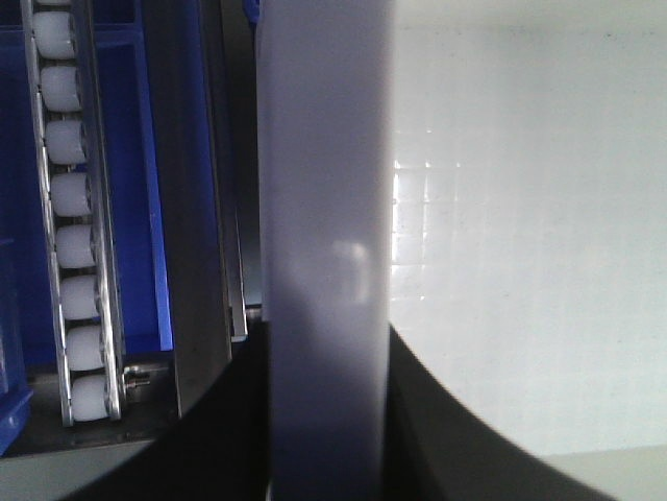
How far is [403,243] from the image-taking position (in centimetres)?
29.0

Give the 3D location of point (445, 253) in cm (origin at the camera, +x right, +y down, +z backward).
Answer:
(7.0, 1.4, -29.3)

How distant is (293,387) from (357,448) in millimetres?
15

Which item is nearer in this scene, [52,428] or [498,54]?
[498,54]

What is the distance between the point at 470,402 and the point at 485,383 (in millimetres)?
14

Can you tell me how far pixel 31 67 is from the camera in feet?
1.119

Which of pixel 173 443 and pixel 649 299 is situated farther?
pixel 649 299

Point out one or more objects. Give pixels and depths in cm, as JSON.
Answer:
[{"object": "roller lane", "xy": [72, 210], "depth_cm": 34.9}]

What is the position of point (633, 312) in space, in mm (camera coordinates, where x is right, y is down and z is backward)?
(185, 50, -310)

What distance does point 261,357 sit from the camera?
0.320ft

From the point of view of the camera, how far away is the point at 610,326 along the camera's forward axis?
1.013 ft

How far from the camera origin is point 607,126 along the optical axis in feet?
0.965

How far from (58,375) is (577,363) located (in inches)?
13.21

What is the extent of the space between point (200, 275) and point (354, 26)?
0.281 m

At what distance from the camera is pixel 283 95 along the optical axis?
76 mm

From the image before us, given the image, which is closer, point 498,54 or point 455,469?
point 455,469

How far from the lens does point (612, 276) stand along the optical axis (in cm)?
30.6

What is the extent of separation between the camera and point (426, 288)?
29.5 centimetres
